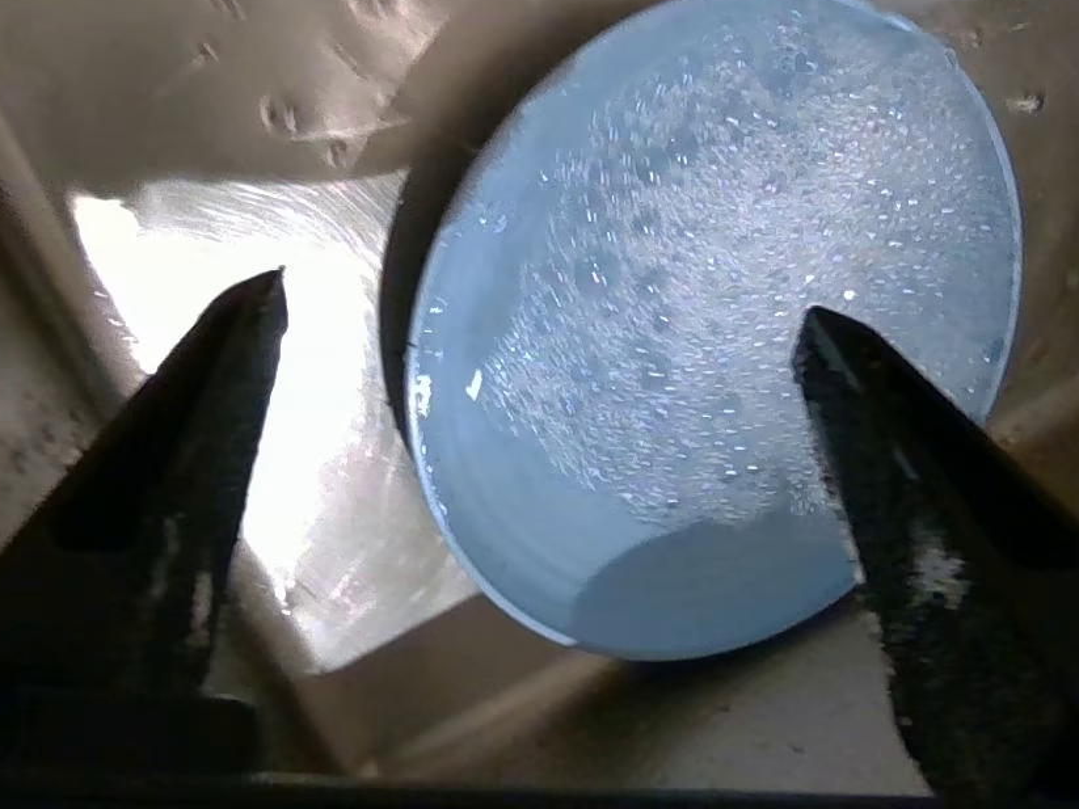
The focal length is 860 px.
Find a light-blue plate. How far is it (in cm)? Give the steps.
Pixel: (711, 312)
Endpoints: (489, 596), (930, 34)
Apparent span = √((930 - 489)² + (596 - 34)²) = 714 px
True span ≈ 19.8 cm
Depth = focal length · true span / apparent span = 860 · 19.8 / 714 = 23.8 cm
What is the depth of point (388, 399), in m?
0.244
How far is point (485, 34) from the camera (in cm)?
22.6
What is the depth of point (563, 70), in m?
0.216
